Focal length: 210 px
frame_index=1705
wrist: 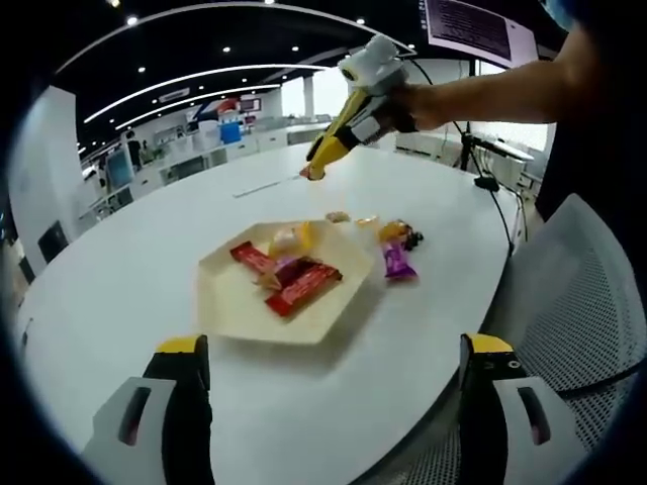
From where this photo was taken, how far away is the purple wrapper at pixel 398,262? 0.258 m
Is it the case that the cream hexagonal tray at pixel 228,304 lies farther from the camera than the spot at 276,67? no
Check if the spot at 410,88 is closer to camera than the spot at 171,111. yes
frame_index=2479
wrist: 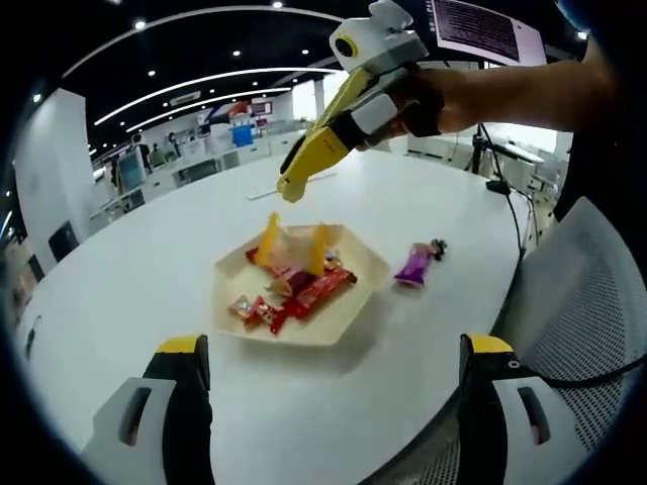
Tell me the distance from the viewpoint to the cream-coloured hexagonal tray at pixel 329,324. 0.206 m
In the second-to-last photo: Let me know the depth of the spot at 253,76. 4.742 m
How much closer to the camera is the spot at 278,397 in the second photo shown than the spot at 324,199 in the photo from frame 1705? 0.321 m
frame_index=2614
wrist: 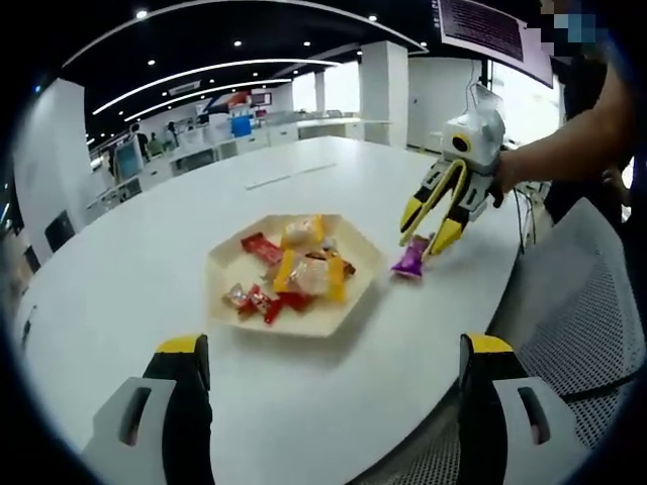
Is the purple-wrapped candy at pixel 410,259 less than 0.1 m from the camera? no
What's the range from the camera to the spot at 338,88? 4.802 m
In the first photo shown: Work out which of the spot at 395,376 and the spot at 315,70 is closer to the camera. the spot at 395,376
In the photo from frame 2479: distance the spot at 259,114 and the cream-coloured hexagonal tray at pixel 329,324 5.617 m
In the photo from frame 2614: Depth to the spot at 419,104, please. 3.864 m
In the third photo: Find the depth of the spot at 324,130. 3.134 m
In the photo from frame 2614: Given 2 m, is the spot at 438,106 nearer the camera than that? no
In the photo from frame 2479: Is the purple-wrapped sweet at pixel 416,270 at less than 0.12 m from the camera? no
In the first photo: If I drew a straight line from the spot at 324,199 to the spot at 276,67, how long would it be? 5.969 m
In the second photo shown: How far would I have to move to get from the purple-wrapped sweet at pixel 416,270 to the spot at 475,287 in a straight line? 0.086 m
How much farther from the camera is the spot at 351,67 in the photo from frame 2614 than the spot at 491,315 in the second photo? 3.981 m
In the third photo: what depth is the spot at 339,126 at 2.966 m
